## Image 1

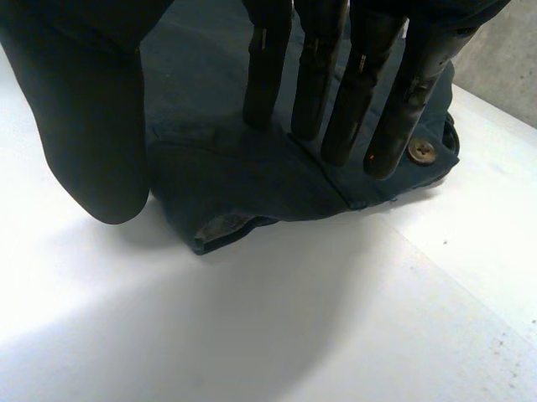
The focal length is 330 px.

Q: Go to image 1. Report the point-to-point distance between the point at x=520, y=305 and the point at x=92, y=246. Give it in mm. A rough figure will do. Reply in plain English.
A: Close to 188 mm.
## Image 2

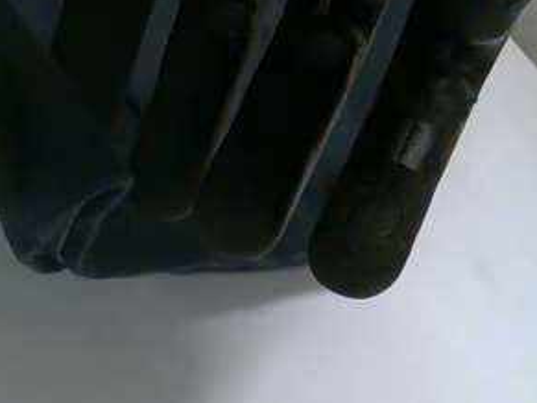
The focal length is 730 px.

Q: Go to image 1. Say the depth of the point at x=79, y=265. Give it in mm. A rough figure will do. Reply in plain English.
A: That's 104 mm.
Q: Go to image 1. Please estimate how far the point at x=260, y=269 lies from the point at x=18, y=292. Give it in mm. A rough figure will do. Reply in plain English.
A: Best guess: 74 mm.
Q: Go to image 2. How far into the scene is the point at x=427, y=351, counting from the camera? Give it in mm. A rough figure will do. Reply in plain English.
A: The point at x=427, y=351 sits about 265 mm away.
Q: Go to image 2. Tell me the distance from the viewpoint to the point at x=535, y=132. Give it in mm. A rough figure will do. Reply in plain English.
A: It's 533 mm away.
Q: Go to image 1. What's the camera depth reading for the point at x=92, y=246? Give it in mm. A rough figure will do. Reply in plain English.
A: The depth is 110 mm.
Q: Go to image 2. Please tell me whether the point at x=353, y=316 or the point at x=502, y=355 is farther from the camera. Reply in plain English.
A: The more distant is the point at x=502, y=355.
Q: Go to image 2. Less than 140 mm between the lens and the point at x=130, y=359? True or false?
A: false
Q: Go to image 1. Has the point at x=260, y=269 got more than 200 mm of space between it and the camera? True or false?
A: false
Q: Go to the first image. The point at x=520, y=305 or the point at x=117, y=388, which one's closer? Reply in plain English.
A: The point at x=117, y=388, it seems.
